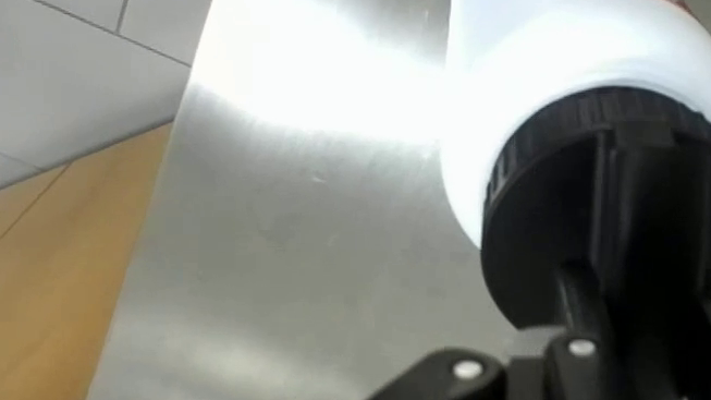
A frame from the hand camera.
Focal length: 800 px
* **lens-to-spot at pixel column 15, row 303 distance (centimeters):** 95.0
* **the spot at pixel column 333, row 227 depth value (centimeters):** 48.4
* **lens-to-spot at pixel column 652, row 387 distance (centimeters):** 14.9
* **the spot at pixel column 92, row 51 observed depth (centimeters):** 140.8
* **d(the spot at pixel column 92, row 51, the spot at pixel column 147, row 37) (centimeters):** 9.8
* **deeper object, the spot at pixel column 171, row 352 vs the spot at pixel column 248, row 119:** spot at pixel column 171, row 352
